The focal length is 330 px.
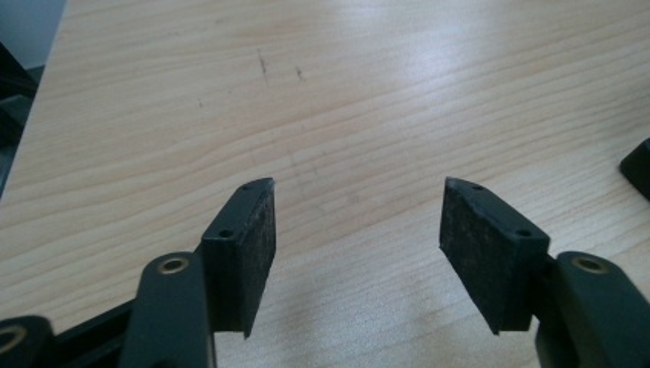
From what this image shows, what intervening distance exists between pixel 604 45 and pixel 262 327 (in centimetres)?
25.3

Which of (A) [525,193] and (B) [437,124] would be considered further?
(B) [437,124]

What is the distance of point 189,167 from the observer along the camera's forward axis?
0.567 ft

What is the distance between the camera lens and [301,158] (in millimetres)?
170

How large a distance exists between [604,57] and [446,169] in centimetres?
13.5

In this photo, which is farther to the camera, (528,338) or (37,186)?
(37,186)

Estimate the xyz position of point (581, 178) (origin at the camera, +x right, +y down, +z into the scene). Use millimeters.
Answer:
(115, -2, 149)

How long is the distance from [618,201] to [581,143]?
0.034 meters

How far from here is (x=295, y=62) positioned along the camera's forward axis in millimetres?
220

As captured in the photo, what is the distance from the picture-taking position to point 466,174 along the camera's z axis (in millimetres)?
156

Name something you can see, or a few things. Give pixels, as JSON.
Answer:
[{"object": "stapler", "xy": [640, 167]}]

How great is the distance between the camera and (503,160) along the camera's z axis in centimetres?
15.9

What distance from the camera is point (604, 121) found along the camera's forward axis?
0.168m

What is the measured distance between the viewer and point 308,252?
13.9 cm

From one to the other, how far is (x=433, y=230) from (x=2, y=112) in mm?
1471

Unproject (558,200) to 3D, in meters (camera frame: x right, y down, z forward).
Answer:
(0.101, 0.007, 0.144)

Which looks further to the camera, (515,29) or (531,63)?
(515,29)

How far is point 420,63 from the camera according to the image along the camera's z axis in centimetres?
20.8
